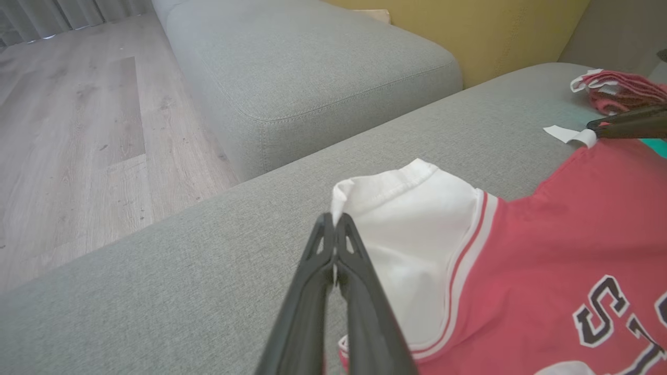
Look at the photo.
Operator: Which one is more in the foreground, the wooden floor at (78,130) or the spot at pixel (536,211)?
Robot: the spot at pixel (536,211)
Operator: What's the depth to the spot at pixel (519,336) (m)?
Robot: 0.157 metres
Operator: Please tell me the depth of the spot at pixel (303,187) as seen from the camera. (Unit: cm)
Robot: 27.2 centimetres
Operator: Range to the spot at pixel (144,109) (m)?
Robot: 1.140 metres
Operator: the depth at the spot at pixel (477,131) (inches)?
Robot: 12.4 inches
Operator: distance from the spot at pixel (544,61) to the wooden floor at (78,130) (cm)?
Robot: 169.8 centimetres
